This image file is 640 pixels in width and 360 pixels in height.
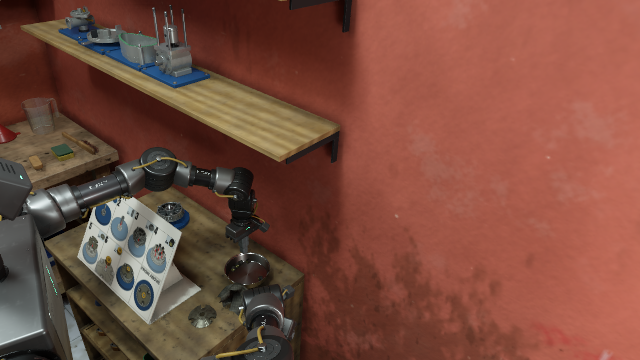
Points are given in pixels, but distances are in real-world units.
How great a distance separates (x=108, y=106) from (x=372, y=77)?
1454mm

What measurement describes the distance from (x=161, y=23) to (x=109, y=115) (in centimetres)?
73.2

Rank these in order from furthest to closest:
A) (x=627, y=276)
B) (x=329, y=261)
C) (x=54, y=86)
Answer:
1. (x=54, y=86)
2. (x=329, y=261)
3. (x=627, y=276)

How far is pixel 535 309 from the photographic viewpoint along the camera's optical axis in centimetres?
102.3

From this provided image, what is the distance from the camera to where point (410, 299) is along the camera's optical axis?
50.05 inches

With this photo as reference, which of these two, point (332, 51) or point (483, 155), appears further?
point (332, 51)

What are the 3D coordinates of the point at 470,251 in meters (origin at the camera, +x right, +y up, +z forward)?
(0.357, -0.170, 1.075)

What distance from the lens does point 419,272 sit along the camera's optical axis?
120.8cm

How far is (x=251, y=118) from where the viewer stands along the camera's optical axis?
1178mm

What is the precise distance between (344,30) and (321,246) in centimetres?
68.6

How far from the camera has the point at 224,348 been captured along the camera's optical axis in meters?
1.340

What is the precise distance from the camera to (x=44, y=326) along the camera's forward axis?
2.460 ft

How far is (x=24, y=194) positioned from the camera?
0.759m

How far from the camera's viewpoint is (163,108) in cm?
173.1

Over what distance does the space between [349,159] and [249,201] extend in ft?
1.189

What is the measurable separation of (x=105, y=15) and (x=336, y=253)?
1.269m

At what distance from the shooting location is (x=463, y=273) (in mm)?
1114

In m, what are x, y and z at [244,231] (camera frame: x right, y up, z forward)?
(-0.243, -0.166, 1.457)

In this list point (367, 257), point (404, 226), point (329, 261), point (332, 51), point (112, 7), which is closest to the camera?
point (332, 51)

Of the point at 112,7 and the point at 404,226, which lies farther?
the point at 112,7

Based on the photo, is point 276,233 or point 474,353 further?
point 276,233

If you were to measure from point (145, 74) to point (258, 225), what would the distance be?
0.577 m

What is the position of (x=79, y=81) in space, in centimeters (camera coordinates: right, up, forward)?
(-113.1, 46.3, 213.1)
